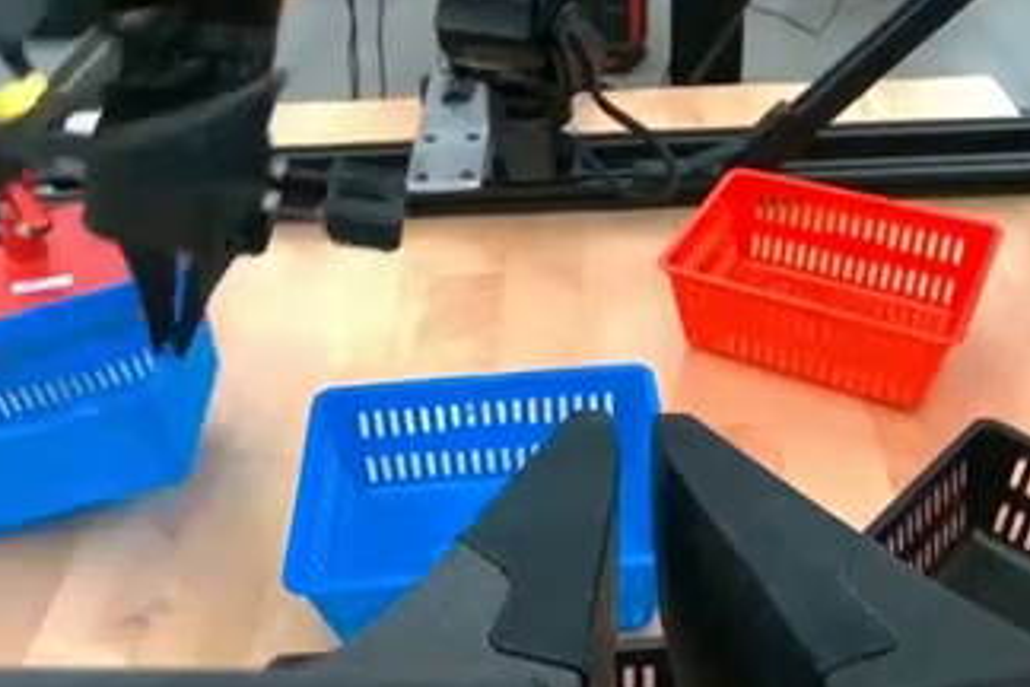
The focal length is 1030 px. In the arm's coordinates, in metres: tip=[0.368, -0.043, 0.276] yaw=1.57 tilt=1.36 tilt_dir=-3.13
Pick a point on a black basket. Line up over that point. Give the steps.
Black basket: at (1022, 526)
Spot straight below the gripper: below the picture
Gap right in the picture ≈ 0.179 m
Gap up in the picture ≈ 0.229 m
Picture right, in the arm's axes = (cos(yaw), sin(yaw)) = (cos(1.57), sin(1.57)) = (0.001, 1.000)
Picture up, in the arm's axes = (-sin(yaw), cos(yaw)) = (-1.000, 0.001)
Move = gap right * picture right + gap up * picture up = 0.179 * (0.001, 1.000) + 0.229 * (-1.000, 0.001) = (-0.229, 0.179) m
Goal = tip + move = (0.368, -0.043) + (-0.229, 0.179) = (0.139, 0.136) m
Length of the move = sqrt((-0.229)^2 + 0.179^2) = 0.291 m
Lined up to begin with (within 0.02 m)? 0.291 >= 0.02, so no
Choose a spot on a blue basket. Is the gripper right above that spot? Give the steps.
Blue basket: at (421, 443)
Spot straight below the gripper: below the picture
Gap right in the picture ≈ -0.077 m
Gap up in the picture ≈ 0.285 m
Picture right, in the arm's axes = (cos(yaw), sin(yaw)) = (cos(1.57), sin(1.57)) = (0.001, 1.000)
Picture up, in the arm's axes = (-sin(yaw), cos(yaw)) = (-1.000, 0.001)
Move = gap right * picture right + gap up * picture up = -0.077 * (0.001, 1.000) + 0.285 * (-1.000, 0.001) = (-0.285, -0.077) m
Goal = tip + move = (0.368, -0.043) + (-0.285, -0.077) = (0.083, -0.120) m
Length of the move = sqrt((-0.285)^2 + (-0.077)^2) = 0.295 m
Lined up (within 0.02 m)? 0.295 >= 0.02, so no
